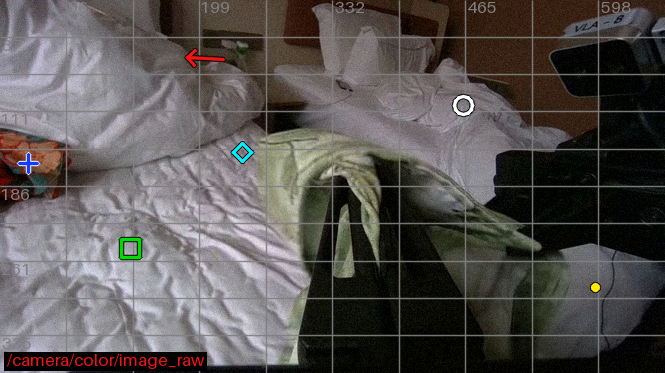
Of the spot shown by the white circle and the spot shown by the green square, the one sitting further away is the spot shown by the white circle.
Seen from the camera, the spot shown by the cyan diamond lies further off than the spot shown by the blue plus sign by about 359 mm.
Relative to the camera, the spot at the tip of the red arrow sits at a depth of 1032 mm.
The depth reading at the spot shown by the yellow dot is 957 mm.
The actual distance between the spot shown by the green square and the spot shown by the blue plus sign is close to 283 mm.
